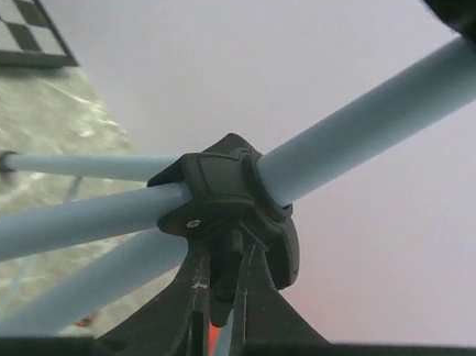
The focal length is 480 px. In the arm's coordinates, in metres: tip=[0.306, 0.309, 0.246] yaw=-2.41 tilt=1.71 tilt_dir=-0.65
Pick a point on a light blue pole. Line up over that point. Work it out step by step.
Light blue pole: pixel (450, 78)
Spot straight below the gripper: below the picture
Offset right in the picture: about -0.002 m
Offset up in the picture: about 0.019 m
Picture right, in the arm's axes = (cos(yaw), sin(yaw)) = (cos(-2.41), sin(-2.41)) = (-0.744, -0.668)
Picture up, in the arm's axes = (-sin(yaw), cos(yaw)) = (0.668, -0.744)
Move = offset right * picture right + offset up * picture up = -0.002 * (-0.744, -0.668) + 0.019 * (0.668, -0.744) = (0.014, -0.013) m
Target = tip + move = (0.306, 0.309) + (0.014, -0.013) = (0.320, 0.296) m
Length of the move = sqrt(0.014^2 + (-0.013)^2) = 0.019 m
Lined up before the move (within 0.02 m)? 0.019 < 0.02, so yes
